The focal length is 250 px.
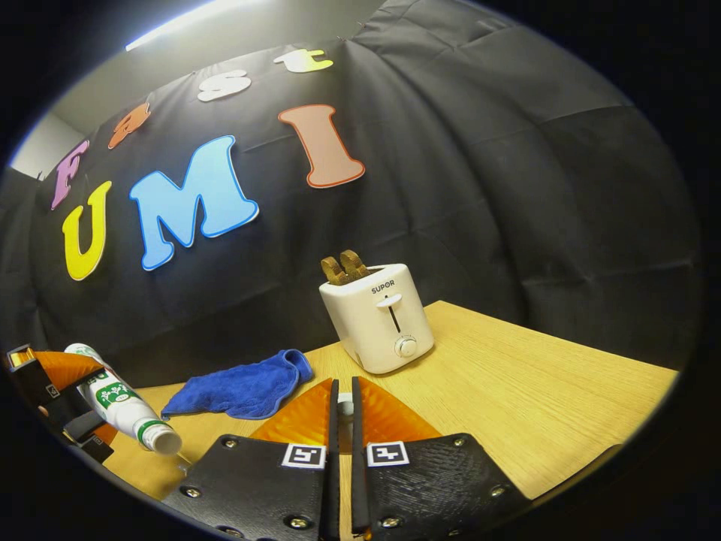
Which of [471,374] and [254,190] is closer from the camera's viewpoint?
[471,374]

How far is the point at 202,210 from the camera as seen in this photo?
490mm

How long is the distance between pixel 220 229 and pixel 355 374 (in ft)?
1.568

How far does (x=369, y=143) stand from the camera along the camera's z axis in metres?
0.609

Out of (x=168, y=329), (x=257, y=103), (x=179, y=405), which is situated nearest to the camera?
(x=179, y=405)

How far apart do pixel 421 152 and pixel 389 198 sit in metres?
0.185

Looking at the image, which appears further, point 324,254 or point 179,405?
point 324,254

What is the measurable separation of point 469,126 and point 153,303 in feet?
3.222

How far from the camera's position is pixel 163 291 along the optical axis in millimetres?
461

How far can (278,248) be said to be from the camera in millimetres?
544

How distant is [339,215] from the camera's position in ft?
1.925

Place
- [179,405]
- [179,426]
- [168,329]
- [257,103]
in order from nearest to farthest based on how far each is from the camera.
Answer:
1. [179,426]
2. [179,405]
3. [168,329]
4. [257,103]

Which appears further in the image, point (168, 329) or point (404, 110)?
point (404, 110)

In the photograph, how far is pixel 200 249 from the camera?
1.608 feet

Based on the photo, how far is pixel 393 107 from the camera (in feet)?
1.919

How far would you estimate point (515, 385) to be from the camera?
0.198 m

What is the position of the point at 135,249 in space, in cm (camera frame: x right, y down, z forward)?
(-60.7, -7.2, 43.3)

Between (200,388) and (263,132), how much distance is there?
76.6 centimetres

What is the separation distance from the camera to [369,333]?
0.324m

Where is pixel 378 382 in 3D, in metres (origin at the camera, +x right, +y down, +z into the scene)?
(0.031, 0.189, 0.322)

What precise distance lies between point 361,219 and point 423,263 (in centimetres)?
20.7

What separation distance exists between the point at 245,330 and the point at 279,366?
169 mm

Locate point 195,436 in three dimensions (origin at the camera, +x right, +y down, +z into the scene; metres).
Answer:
(-0.258, 0.307, 0.223)
